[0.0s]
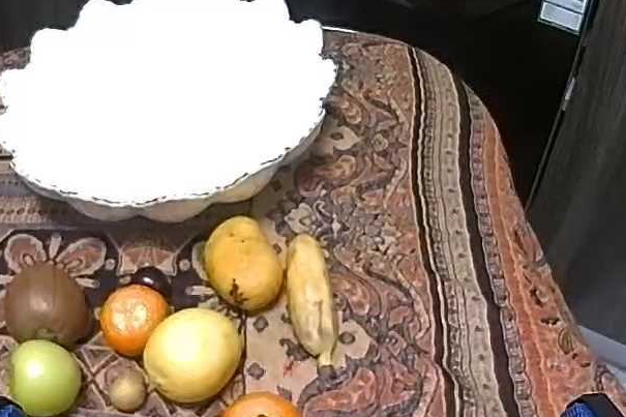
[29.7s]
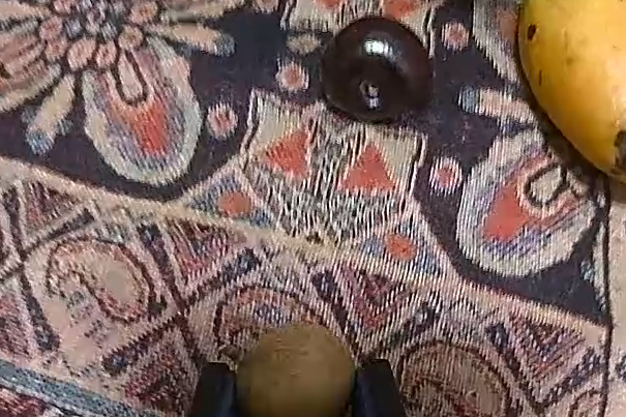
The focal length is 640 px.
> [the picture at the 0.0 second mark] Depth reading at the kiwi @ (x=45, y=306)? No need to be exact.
It's about 0.38 m away.
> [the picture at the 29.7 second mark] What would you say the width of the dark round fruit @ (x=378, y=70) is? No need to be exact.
Close to 0.03 m.
